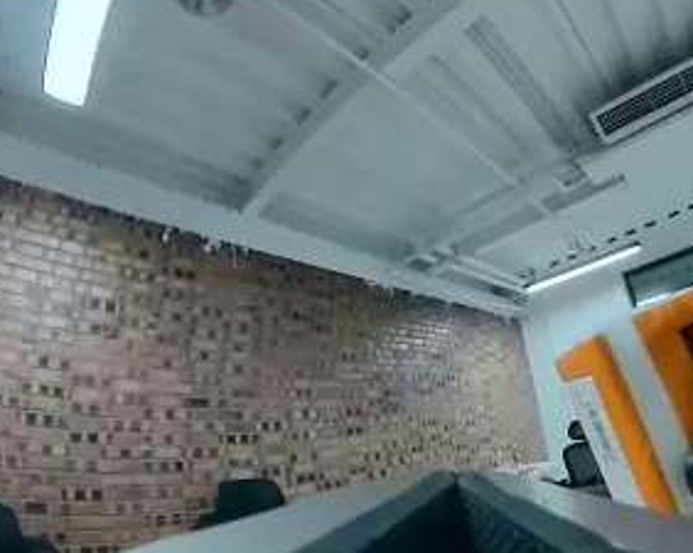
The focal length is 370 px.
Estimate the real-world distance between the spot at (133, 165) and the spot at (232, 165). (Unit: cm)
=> 100.3cm
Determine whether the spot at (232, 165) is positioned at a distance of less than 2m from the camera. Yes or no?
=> no
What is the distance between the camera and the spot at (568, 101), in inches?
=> 117.5in
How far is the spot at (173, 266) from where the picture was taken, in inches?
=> 140.7in
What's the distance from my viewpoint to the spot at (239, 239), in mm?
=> 4122mm
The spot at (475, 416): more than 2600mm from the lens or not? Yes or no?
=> yes
